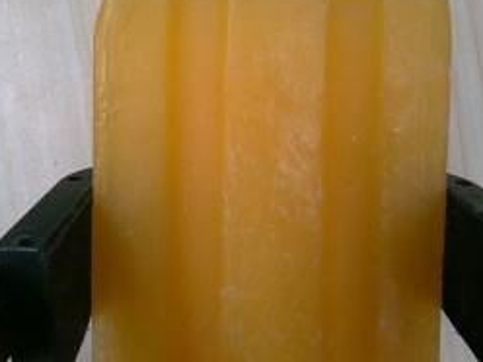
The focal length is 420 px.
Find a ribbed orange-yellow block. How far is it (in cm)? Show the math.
Pixel: (269, 168)
Endpoints: (94, 180), (445, 184)
Size in the image = √((445 - 94)² + (184 - 180)²) = 351 px
True size ≈ 6.6 cm
Distance from the camera = focal length × true size / size in the image = 420 × 6.6 / 351 = 7.9 cm
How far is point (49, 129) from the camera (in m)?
0.183
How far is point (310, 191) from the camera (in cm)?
7.7
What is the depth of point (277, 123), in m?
0.077
